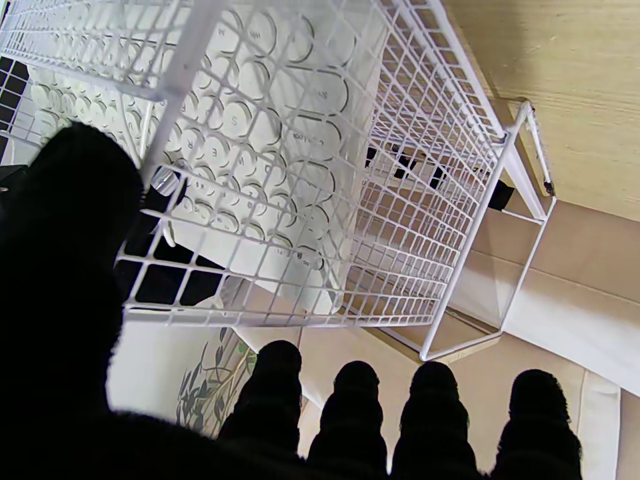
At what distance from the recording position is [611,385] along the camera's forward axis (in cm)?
37.2

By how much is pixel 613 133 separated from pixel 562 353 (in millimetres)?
273

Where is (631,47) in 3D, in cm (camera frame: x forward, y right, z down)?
(13.8, 11.7, -7.3)

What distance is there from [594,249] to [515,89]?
263mm

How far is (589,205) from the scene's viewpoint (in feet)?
1.108

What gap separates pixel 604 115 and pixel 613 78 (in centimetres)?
3.7

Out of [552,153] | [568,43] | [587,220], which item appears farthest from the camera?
[587,220]

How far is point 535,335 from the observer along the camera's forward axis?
39.8 centimetres

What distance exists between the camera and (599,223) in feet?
1.184

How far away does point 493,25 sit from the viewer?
15.9 centimetres

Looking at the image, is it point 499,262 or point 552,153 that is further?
point 499,262

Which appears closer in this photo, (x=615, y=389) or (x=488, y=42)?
(x=488, y=42)

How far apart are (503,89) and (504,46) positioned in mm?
41

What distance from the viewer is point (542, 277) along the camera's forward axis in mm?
397

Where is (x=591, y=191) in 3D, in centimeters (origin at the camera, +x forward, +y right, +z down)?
(30.6, 22.6, -4.0)

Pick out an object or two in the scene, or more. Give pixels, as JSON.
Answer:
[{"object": "drawer mesh", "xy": [413, 201]}, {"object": "keyboard", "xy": [280, 134]}]

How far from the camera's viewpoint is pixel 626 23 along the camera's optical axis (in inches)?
5.05

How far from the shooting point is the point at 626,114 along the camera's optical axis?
18.1 centimetres
